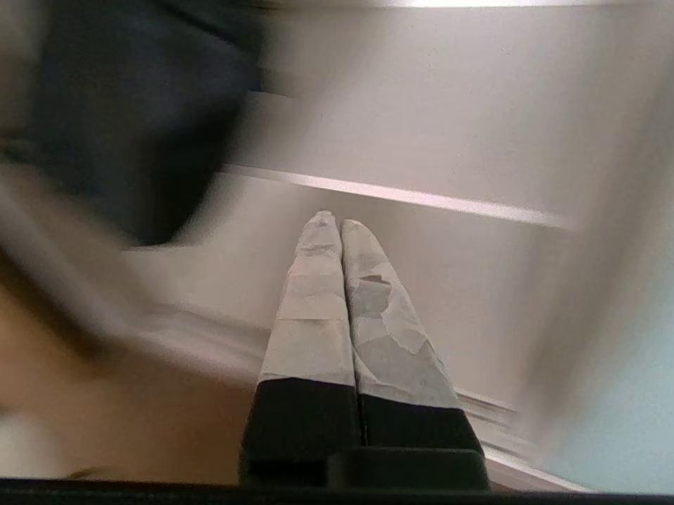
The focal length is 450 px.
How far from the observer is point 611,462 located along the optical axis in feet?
1.719

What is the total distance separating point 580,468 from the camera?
557 millimetres

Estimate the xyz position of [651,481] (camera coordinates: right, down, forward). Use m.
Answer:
(0.339, 0.249, 0.516)

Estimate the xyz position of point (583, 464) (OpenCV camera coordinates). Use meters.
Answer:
(0.286, 0.249, 0.550)

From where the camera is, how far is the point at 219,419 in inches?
33.68

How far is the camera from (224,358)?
0.901 m

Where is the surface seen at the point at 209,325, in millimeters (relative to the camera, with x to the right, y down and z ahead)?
(-250, 143, 858)

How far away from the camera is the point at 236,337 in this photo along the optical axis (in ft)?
2.856

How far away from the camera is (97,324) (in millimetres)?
845

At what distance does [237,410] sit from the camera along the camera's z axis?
2.824 feet

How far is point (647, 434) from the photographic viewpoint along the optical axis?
0.476m

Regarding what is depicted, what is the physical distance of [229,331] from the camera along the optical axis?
86.6cm
